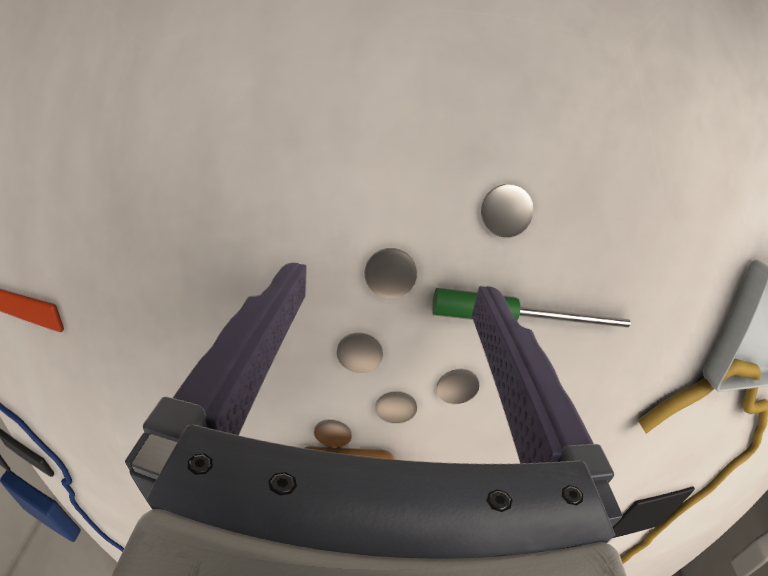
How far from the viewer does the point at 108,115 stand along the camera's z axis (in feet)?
0.544

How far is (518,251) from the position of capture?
0.198m

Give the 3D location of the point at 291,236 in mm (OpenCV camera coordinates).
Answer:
(-53, -29, 199)

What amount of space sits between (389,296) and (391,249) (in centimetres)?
2.9

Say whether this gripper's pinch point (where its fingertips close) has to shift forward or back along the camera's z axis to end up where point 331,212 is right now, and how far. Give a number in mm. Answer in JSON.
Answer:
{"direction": "forward", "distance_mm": 25}

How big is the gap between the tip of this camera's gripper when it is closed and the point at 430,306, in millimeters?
54

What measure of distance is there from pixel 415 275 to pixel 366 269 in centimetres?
2.8

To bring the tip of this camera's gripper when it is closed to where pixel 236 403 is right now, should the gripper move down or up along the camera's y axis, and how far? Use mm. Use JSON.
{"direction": "down", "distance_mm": 30}

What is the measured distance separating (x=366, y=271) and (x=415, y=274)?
0.092ft

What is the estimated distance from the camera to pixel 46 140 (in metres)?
0.169

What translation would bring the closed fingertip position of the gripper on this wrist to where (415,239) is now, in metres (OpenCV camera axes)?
(0.014, -0.028, 0.029)

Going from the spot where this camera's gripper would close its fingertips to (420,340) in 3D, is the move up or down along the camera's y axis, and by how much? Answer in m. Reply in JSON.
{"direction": "down", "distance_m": 0.032}

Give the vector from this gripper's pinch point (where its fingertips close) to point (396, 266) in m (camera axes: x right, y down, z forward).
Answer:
(0.004, -0.013, 0.033)

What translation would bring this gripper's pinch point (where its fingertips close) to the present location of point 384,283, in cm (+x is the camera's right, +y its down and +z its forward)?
(-0.3, -0.4, 3.8)

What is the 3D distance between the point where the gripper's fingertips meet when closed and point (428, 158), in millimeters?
73

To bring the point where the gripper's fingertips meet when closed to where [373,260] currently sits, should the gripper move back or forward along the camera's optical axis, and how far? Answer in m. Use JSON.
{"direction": "forward", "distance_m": 0.032}

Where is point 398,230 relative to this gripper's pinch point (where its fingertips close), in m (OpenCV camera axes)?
(0.005, -0.033, 0.028)

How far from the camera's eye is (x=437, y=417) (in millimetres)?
254

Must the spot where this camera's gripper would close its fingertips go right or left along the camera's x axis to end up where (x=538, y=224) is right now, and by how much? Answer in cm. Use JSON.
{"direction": "right", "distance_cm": 8.5}

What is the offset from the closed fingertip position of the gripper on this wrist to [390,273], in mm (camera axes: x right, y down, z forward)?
(0, -10, 35)
